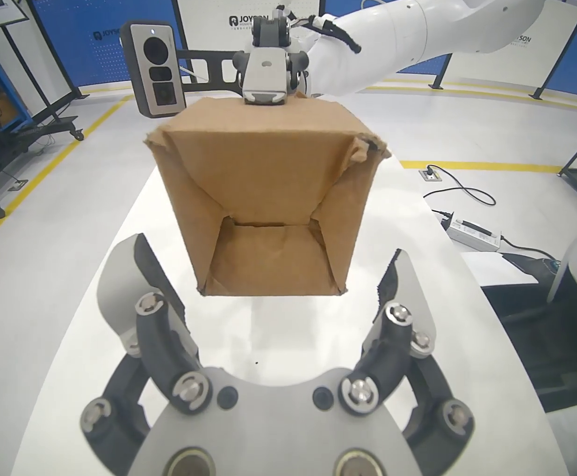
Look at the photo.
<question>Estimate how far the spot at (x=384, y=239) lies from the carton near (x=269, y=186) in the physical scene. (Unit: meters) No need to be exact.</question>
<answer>Approximately 0.36 meters.</answer>
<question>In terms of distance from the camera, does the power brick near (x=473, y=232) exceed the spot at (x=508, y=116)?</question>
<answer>No.</answer>
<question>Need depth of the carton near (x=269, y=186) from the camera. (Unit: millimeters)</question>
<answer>Approximately 85 millimeters.</answer>
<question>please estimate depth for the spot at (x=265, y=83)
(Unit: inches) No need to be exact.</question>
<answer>Approximately 4 inches.</answer>
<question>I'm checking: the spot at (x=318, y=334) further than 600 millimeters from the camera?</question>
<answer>No.</answer>
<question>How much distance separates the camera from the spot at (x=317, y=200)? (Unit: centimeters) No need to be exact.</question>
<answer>Approximately 9 centimeters.</answer>
